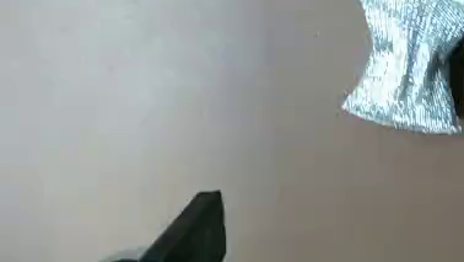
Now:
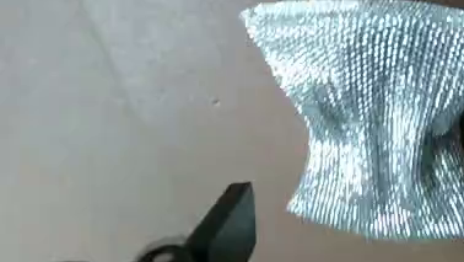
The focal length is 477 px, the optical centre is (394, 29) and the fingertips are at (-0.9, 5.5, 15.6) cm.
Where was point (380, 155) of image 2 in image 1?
[409, 66]
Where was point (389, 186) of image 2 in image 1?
[410, 85]
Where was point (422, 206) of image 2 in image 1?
[425, 103]
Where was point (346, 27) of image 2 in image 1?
out of view
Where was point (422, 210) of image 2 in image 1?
[425, 106]
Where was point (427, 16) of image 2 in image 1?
out of view
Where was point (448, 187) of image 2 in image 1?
[440, 92]
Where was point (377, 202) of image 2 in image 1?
[402, 95]
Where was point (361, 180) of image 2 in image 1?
[395, 81]
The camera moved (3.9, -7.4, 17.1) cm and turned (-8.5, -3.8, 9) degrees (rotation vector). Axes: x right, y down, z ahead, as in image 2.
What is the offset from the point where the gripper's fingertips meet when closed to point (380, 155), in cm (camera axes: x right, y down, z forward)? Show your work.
In image 1: (409, 66)
Lens distortion: small
Corrected for the turn = (409, 66) rotated by (8.5, 3.8, -9) degrees = (441, -10)
Disparity in y = -10 - 155 = -165 px
Pixels from centre = -10 - 29 = -39 px
Depth = (focal length × move down - pixels from centre × move ahead) / disparity = (477 × (-7.4) - (-39) × 17.1) / (-165) = (-3529.8 - (-666.9)) / (-165) = -2862.9 / (-165) = 17.4 cm
Right of the camera = (x - centre x) × depth / focal length = (380 - 394) × 17.4 / 477 = -0.5 cm
Down from the camera = (y - centre y) × depth / focal length = (155 - 29) × 17.4 / 477 = 4.6 cm
Offset = (right, down, depth) - fingertips = (-0.5, 4.6, 17.4) - (-0.9, 5.5, 15.6) = (0.4, -0.9, 1.8) cm
Between the fingers? no
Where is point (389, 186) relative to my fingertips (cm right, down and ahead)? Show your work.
In image 1: (410, 85)
Lens distortion: small
Corrected for the turn = (410, 85) rotated by (8.5, 3.8, -9) degrees = (445, 9)
Disparity in y = 9 - 186 = -177 px
Pixels from centre = 9 - 29 = -20 px
Depth = (focal length × move down - pixels from centre × move ahead) / disparity = (477 × (-7.4) - (-20) × 17.1) / (-177) = (-3529.8 - (-342)) / (-177) = -3187.8 / (-177) = 18.0 cm
Right of the camera = (x - centre x) × depth / focal length = (389 - 394) × 18.0 / 477 = -0.2 cm
Down from the camera = (y - centre y) × depth / focal length = (186 - 29) × 18.0 / 477 = 5.9 cm
Offset = (right, down, depth) - fingertips = (-0.2, 5.9, 18.0) - (-0.9, 5.5, 15.6) = (0.7, 0.4, 2.4) cm
Between the fingers? no
